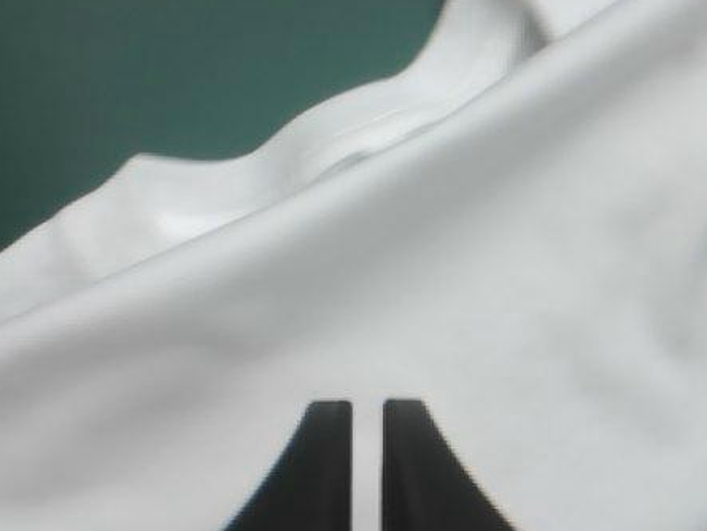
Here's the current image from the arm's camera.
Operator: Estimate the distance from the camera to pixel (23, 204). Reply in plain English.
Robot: Roughly 232 mm from the viewpoint.
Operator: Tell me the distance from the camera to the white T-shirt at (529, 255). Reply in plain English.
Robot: That's 250 mm.
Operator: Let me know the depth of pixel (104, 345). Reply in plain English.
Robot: 228 mm or so.
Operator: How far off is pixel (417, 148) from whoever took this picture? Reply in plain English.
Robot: Estimated at 227 mm.
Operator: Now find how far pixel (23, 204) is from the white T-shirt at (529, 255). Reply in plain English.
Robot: Around 155 mm, point to point.
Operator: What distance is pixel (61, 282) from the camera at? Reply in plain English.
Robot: I'd estimate 225 mm.
